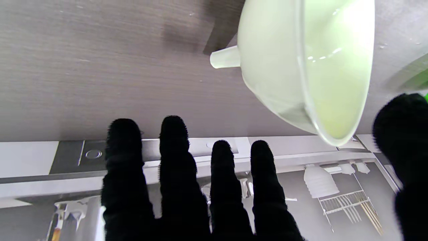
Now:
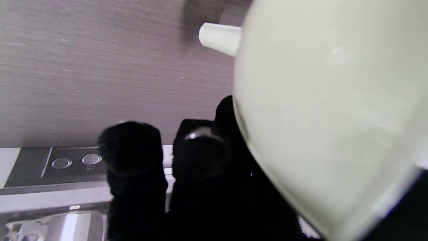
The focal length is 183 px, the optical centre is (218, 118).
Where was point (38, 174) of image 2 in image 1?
[75, 163]
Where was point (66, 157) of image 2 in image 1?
[97, 149]
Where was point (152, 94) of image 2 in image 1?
[175, 94]
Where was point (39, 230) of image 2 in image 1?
[80, 208]
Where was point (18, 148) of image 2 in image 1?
[57, 141]
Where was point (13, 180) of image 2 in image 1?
[55, 168]
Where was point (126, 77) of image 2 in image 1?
[158, 82]
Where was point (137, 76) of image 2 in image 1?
[167, 81]
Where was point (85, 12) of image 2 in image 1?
[138, 39]
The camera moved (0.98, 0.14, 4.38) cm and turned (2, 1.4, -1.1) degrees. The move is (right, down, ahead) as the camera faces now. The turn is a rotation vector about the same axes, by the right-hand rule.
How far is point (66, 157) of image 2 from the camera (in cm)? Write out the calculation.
Match in image 1: (97, 149)
Lens distortion: small
Corrected for the turn = (97, 149) rotated by (-2, -1.4, 1.1) degrees = (89, 154)
Shift in x = 89 - 66 = 23 px
Pixels from centre = 89 - 218 = -129 px
Depth = (focal length * move right - pixels from centre * move ahead) / shift = (183 * 0.98 - (-129) * 4.38) / 23 = (179.34 - (-565.02)) / 23 = 744.36 / 23 = 32.4 cm
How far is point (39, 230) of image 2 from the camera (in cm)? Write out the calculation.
Match in image 1: (80, 208)
Lens distortion: too large to triangulate
Depth by eye ~ 26.0 cm
